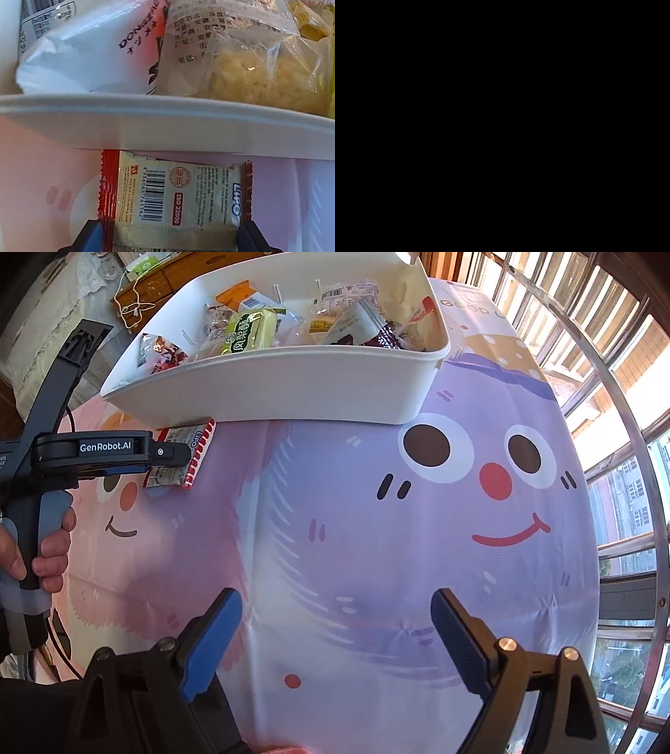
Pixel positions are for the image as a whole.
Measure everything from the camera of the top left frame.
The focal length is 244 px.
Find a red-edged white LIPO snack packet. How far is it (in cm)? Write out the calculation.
Position in the image: (175, 207)
Edge pixels: (98, 212), (246, 219)
Size in pixels = sqrt((246 - 98)**2 + (219 - 212)**2) = 148 px
Real size ~ 7.5 cm
Depth = focal length * real size / size in pixels = 244 * 7.5 / 148 = 12.4 cm
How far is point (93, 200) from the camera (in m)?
0.117
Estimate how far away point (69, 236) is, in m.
0.112
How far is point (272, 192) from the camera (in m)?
0.138
